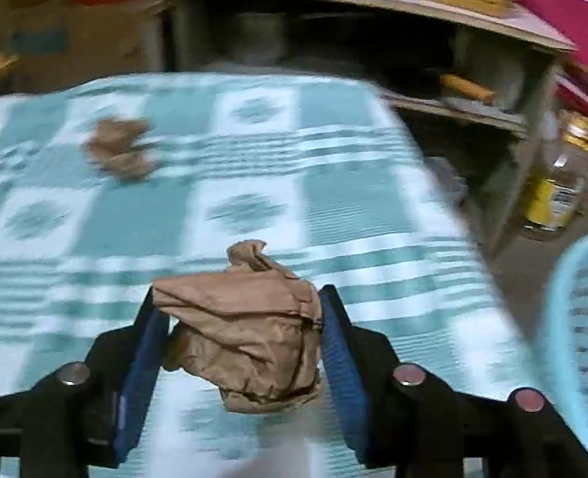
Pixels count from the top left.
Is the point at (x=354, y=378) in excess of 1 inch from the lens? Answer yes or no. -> yes
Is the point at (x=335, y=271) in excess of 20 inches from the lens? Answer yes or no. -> no
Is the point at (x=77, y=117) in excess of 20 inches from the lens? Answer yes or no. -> no
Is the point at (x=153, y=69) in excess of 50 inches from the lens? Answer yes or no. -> no
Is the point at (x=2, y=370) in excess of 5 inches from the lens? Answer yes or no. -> yes
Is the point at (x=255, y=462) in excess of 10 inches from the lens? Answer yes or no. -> no
